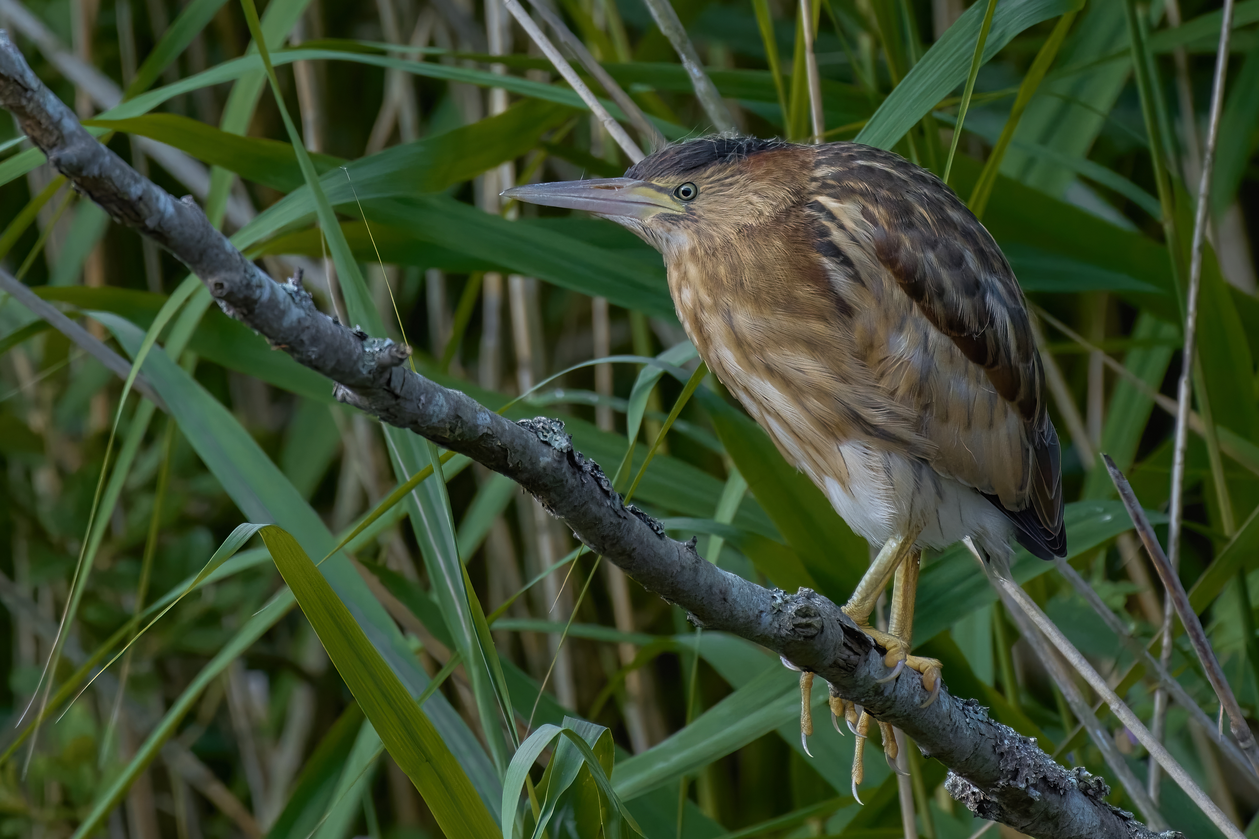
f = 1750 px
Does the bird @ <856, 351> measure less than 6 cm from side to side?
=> no
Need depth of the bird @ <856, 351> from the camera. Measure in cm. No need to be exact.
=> 56
